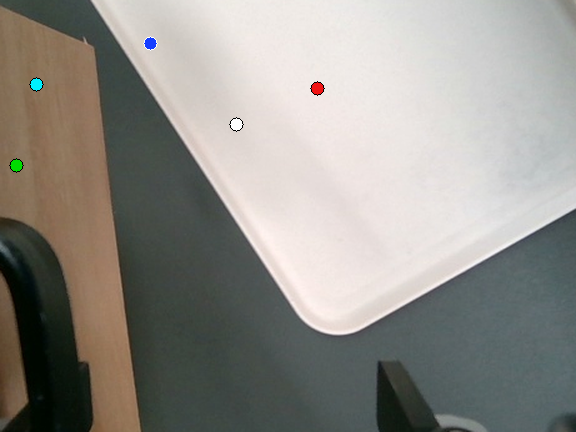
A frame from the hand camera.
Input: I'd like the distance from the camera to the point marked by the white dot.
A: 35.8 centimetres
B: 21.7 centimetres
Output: A
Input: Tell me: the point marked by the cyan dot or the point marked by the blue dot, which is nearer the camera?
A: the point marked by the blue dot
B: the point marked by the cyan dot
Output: B
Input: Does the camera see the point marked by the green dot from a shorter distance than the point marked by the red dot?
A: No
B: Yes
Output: B
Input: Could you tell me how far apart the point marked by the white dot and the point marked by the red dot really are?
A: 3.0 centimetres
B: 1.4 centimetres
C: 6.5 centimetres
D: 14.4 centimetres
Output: C
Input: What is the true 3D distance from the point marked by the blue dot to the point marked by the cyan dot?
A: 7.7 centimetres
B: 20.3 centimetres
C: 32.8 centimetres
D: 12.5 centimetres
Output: B
